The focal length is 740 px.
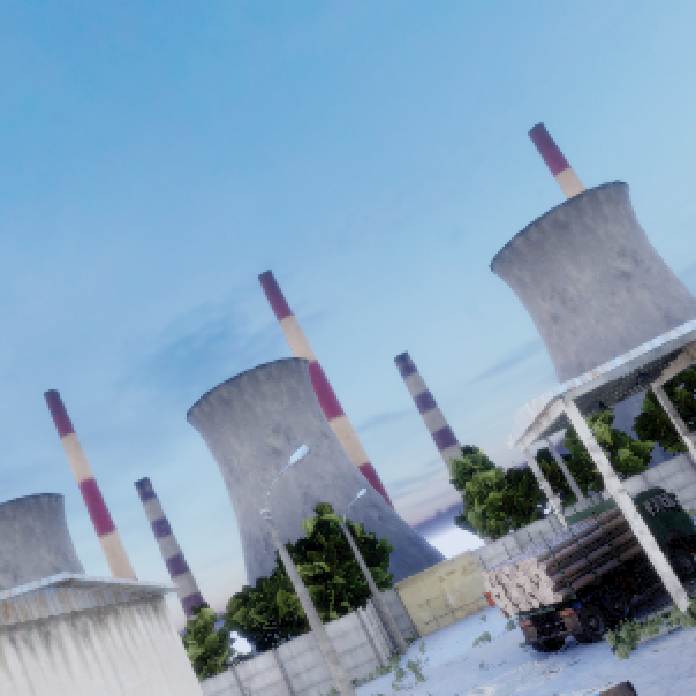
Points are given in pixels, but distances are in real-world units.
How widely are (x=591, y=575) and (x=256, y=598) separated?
2563 centimetres

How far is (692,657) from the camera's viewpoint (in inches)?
775

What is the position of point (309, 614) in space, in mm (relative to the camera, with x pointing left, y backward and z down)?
(1407, -24421, 9202)

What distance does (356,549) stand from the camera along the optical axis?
46.9m

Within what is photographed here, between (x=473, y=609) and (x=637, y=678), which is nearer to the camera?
(x=637, y=678)

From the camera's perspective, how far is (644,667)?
20671 millimetres

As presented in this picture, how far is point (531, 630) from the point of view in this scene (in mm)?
27399

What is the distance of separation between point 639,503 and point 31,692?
23.5m

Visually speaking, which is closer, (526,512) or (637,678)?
(637,678)

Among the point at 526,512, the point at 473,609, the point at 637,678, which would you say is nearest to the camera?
the point at 637,678

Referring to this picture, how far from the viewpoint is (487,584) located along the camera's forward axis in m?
28.1

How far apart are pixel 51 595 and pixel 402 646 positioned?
30.4m

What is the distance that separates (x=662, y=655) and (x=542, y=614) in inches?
242

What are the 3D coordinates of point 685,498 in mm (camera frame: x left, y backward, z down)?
(-21318, -49945, 10109)

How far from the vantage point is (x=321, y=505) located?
56619mm

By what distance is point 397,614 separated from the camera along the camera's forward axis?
4981cm

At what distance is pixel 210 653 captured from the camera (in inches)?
1694

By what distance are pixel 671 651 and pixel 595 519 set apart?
289 inches

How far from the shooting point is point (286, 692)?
4120 centimetres

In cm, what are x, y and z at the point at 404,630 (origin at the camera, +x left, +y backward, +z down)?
(-361, -4947, 1951)

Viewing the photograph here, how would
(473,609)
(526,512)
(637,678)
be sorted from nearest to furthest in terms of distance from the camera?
(637,678) < (473,609) < (526,512)

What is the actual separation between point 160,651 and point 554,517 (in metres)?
32.8
